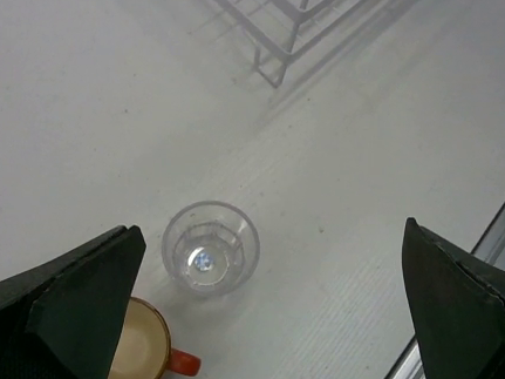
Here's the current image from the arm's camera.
The horizontal offset in the image from the tool tip to the short orange-handled cup @ 137,351 is 8.8 centimetres left.
